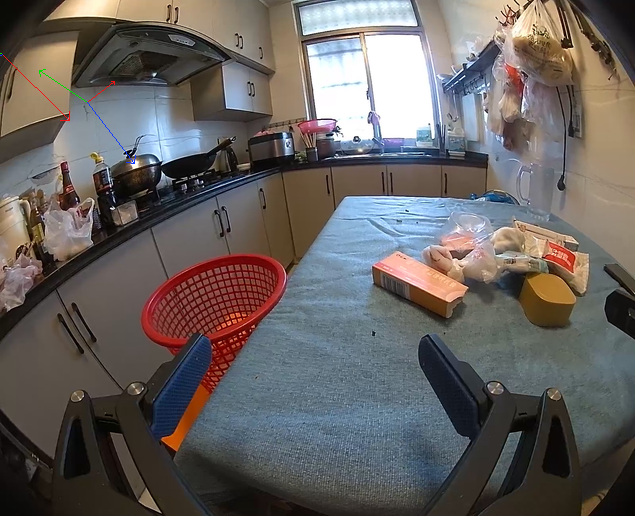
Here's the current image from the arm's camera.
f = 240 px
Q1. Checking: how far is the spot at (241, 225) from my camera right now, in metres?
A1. Around 1.195 m.

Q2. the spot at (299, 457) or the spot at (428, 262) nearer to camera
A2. The spot at (299, 457).

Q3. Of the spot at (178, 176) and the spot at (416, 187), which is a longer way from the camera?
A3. The spot at (416, 187).

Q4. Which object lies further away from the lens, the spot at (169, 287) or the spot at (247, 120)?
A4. The spot at (247, 120).

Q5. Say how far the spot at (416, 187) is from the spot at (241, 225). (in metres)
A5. Around 1.105 m.

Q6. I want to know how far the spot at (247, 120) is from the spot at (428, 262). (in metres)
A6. Around 2.231 m.

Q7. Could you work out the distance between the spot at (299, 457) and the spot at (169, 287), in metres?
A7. Around 0.317 m.

